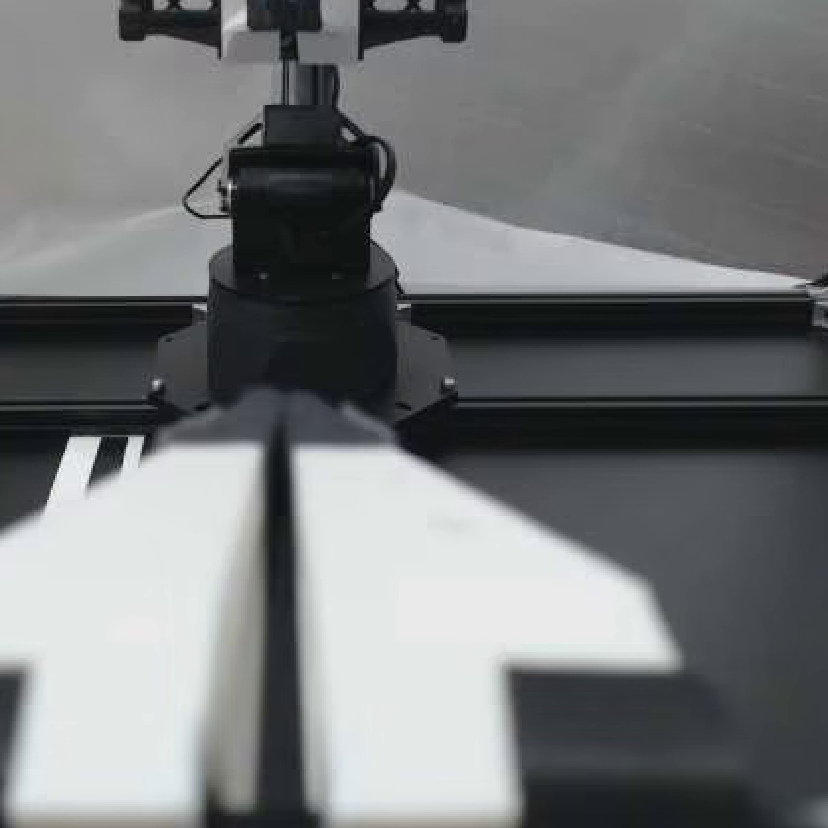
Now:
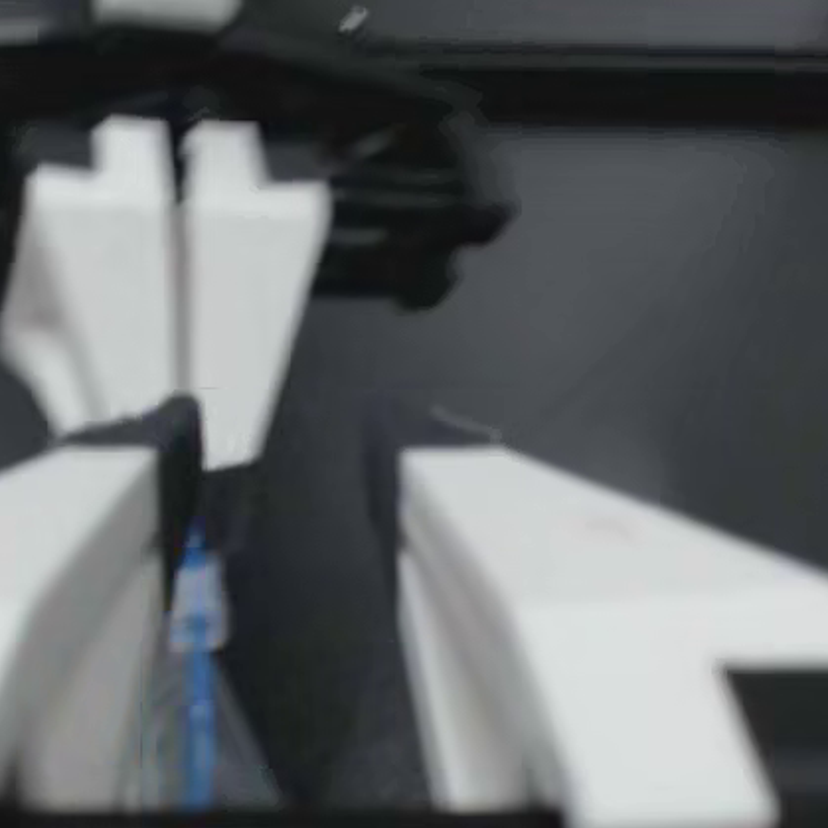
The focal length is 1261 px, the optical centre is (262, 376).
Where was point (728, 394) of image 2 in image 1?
[723, 568]
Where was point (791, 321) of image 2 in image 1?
[766, 533]
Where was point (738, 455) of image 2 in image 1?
[730, 598]
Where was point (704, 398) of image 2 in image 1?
[707, 570]
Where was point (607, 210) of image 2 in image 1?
[637, 479]
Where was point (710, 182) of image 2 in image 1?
[707, 464]
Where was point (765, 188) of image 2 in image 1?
[746, 467]
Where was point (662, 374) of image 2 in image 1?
[678, 559]
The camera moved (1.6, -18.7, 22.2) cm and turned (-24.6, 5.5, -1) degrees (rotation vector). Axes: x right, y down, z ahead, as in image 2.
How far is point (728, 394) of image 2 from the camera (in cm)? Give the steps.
Same point in image 1: (723, 568)
Lens distortion: small
Corrected for the turn = (723, 568) rotated by (24.6, -5.5, 1) degrees = (600, 25)
Shift in y = 25 - 394 = -369 px
Pixels from centre = 25 - 376 = -351 px
Depth = (focal length · move down - pixels from centre · move ahead) / shift = (1261 · (-18.7) - (-351) · 22.2) / (-369) = (-23580.7 - (-7792.2)) / (-369) = -15788.5 / (-369) = 42.8 cm
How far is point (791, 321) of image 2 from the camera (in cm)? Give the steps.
Same point in image 1: (766, 533)
Lens distortion: small
Corrected for the turn = (766, 533) rotated by (24.6, -5.5, 1) degrees = (647, -10)
Shift in y = -10 - 321 = -331 px
Pixels from centre = -10 - 376 = -386 px
Depth = (focal length · move down - pixels from centre · move ahead) / shift = (1261 · (-18.7) - (-386) · 22.2) / (-331) = (-23580.7 - (-8569.2)) / (-331) = -15011.5 / (-331) = 45.4 cm
